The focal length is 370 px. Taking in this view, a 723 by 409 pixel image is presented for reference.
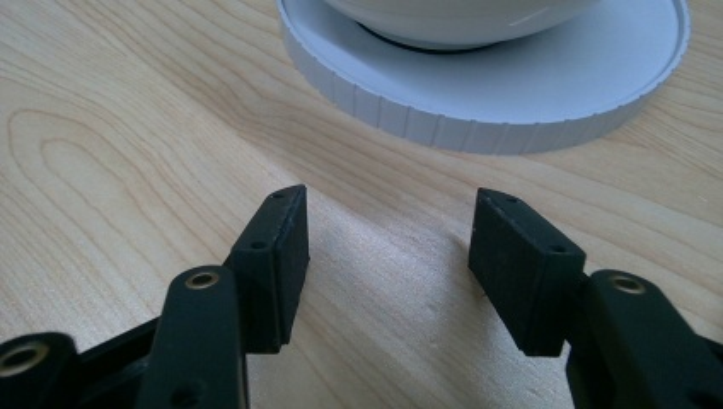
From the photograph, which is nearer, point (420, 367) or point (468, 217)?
point (420, 367)

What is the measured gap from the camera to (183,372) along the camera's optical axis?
4.7 cm

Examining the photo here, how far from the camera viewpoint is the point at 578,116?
118 mm

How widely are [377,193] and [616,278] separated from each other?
0.228ft

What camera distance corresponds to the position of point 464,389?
0.091 meters

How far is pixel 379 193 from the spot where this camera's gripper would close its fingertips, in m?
0.013

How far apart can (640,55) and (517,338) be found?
123mm

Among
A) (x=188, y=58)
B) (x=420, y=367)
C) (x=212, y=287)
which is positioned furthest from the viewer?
(x=188, y=58)

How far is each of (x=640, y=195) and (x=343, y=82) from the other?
10.5 cm

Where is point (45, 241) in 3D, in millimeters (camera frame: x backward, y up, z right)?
(-110, -11, -95)

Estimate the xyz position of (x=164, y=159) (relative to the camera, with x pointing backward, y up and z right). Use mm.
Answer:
(-125, 15, -67)

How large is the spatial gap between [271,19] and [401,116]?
85 millimetres

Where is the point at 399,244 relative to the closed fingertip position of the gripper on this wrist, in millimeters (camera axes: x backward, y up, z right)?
(2, -5, 3)

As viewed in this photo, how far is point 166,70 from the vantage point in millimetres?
147

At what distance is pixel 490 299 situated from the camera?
98 millimetres

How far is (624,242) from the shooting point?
11.2cm

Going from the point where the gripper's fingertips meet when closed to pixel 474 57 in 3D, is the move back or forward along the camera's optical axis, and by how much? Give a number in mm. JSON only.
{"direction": "forward", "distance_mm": 21}

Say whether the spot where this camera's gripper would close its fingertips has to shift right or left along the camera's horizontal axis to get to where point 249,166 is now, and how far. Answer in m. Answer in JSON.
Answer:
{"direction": "left", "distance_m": 0.046}

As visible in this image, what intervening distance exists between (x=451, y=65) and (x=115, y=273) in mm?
126

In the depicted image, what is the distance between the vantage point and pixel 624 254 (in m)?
0.110

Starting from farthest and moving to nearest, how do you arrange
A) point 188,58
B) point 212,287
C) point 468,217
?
1. point 188,58
2. point 468,217
3. point 212,287

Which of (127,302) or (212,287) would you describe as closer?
(212,287)

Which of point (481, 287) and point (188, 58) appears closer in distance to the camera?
point (481, 287)

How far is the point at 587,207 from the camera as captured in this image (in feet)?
0.386

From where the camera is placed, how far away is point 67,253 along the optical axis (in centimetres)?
10.8

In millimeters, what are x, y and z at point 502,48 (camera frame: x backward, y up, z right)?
(-136, 57, 52)
